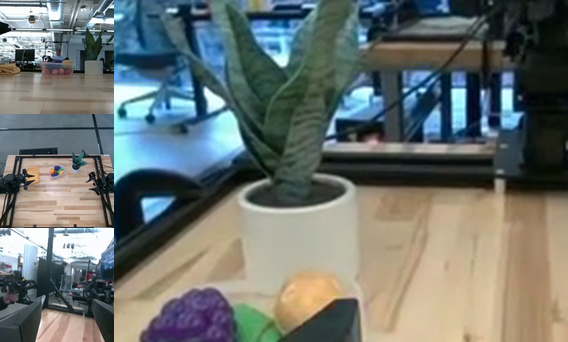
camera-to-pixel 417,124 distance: 265.9 cm
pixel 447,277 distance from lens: 54.3 cm
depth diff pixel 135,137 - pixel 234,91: 400.4 cm
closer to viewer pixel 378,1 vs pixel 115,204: pixel 115,204
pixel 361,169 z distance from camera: 79.4 cm
